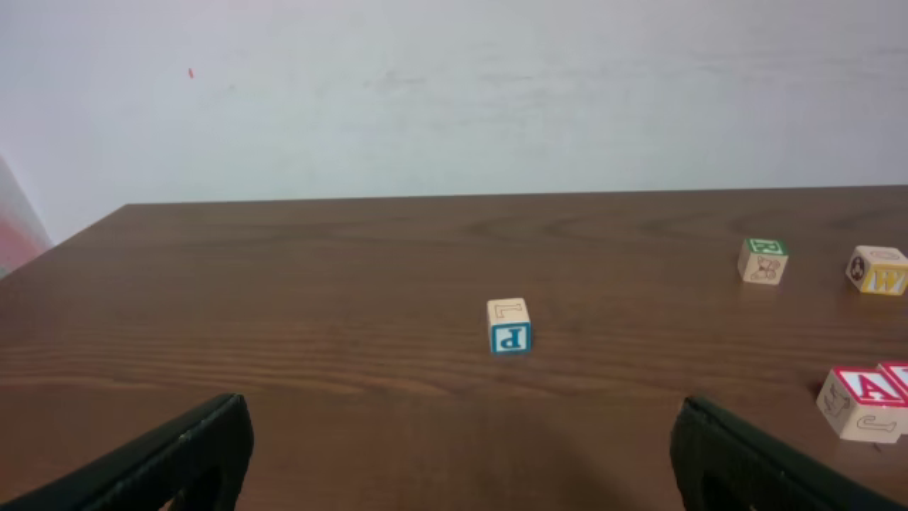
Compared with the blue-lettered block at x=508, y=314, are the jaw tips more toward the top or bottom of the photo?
bottom
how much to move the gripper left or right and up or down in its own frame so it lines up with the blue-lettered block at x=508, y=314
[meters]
right 0.039; down 0.120
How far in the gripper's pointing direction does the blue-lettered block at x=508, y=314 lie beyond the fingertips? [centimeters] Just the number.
22.3
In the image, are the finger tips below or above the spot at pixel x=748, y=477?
above
